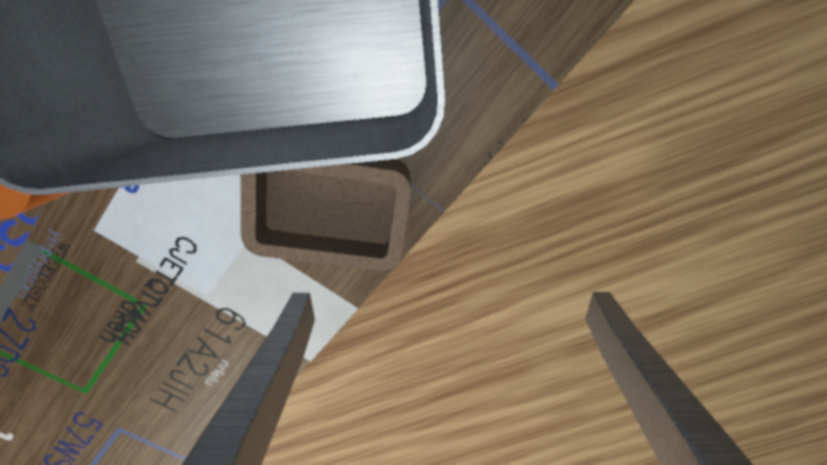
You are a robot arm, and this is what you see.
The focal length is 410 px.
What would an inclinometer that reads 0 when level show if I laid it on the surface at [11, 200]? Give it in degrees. 0
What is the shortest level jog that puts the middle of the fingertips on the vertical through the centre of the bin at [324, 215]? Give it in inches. 2.1
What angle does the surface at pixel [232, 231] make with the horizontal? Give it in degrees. 0
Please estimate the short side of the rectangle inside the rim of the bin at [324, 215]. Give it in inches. 1.4
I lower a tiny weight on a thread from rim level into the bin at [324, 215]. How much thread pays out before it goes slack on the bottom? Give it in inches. 0.6
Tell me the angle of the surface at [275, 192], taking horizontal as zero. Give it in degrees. 0
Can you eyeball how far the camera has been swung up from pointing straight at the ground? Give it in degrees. 24
